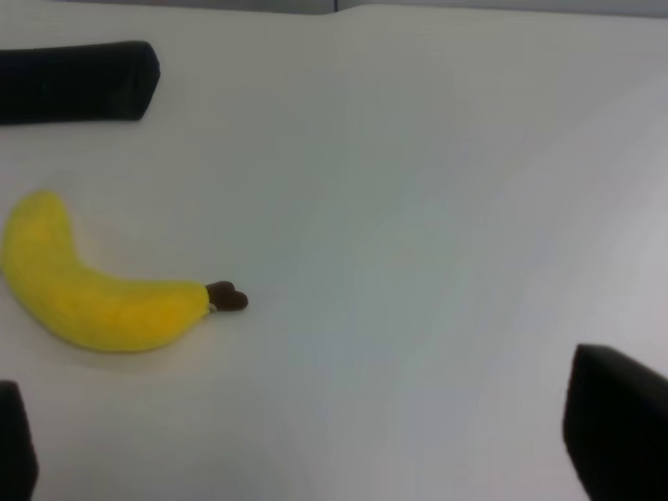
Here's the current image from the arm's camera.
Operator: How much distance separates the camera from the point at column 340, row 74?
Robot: 53.3 centimeters
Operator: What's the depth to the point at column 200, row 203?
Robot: 45.9 centimeters
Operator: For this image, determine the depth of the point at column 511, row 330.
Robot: 39.4 centimeters
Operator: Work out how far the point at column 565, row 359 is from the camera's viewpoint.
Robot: 38.2 centimeters
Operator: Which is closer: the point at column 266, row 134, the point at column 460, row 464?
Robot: The point at column 460, row 464
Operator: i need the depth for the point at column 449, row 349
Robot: 38.8 centimeters
